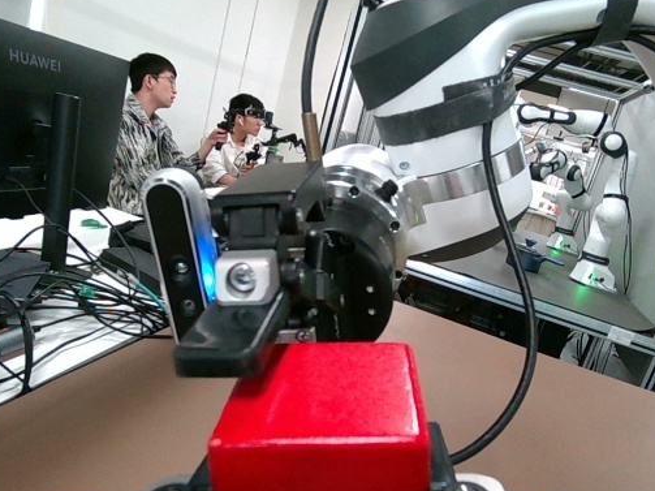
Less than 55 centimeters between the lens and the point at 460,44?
Yes.
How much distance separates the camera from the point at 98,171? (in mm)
1086 millimeters.
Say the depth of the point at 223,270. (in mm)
154 millimeters.
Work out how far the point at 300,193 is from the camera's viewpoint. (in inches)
7.1 inches.
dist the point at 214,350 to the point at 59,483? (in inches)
18.7 inches.
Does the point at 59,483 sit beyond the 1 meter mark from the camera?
No.
